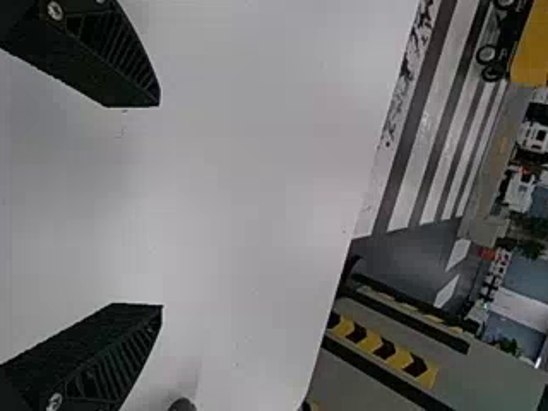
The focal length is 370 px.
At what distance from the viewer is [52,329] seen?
0.776 feet

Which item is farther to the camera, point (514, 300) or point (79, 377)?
point (514, 300)

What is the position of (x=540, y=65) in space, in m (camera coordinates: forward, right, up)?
(3.279, 2.484, 1.306)

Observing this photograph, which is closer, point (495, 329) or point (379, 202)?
point (379, 202)

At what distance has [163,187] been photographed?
10.51 inches

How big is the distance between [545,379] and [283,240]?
2.648 meters

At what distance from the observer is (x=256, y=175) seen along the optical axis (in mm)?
341

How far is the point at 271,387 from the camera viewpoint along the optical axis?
50.7 cm

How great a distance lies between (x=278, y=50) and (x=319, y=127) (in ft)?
0.353

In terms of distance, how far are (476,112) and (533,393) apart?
327.4cm

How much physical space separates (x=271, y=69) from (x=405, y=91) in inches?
93.64

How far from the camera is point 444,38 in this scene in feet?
8.791

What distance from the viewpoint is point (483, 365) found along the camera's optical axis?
7.192 feet

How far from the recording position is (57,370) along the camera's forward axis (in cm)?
12.4

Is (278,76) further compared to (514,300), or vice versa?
(514,300)

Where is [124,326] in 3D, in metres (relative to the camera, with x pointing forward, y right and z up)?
(0.155, -0.061, -0.049)

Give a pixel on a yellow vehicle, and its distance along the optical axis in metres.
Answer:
(545, 43), 3.209 metres

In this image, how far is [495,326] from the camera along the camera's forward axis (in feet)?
39.864
